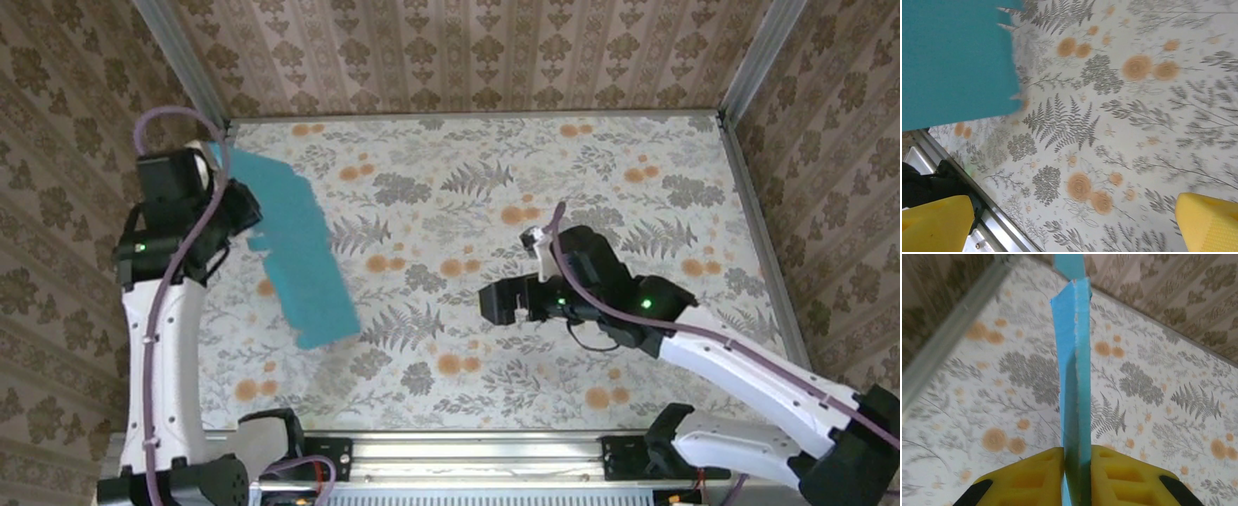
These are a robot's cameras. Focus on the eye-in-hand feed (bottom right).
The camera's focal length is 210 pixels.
Q: For the TCP to reach the card at x=1075, y=375, what translation is needed in the TCP frame?
A. 0 millimeters to the left; 41 millimeters down; 3 millimeters back
B. 0 millimeters to the left; 41 millimeters up; 3 millimeters back
A: B
